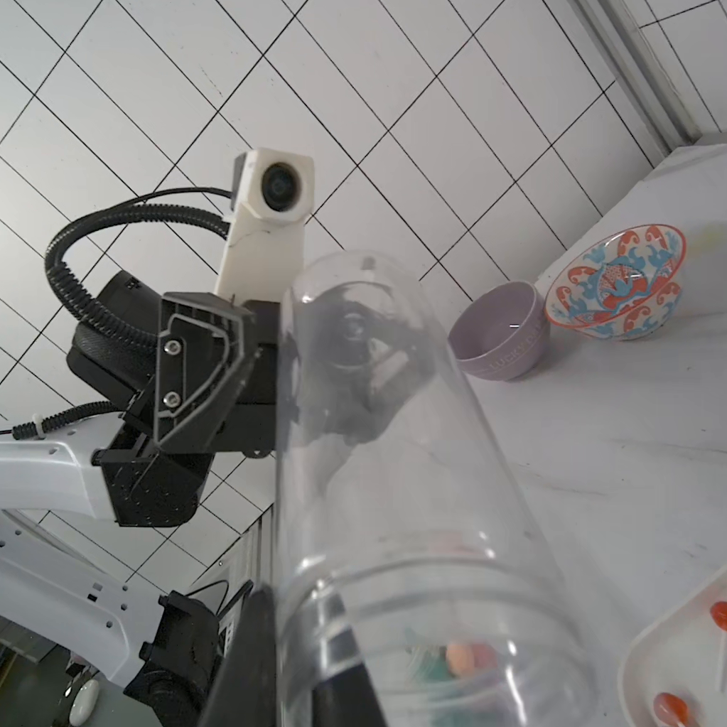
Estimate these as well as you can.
how far apart the patterned bowl seen at 624,279 and the purple bowl seen at 510,356
Options: 22.0 centimetres | 13.2 centimetres

13.2 centimetres

Please work out how wide the patterned bowl seen at 624,279 is.
Options: 23.4 centimetres | 11.5 centimetres | 5.7 centimetres

11.5 centimetres

Range to the purple bowl seen at 510,356?
Options: 49.4 centimetres | 25.5 centimetres

49.4 centimetres

What's the distance from my viewpoint to the patterned bowl seen at 624,279?
Options: 27.8 centimetres | 48.0 centimetres

48.0 centimetres

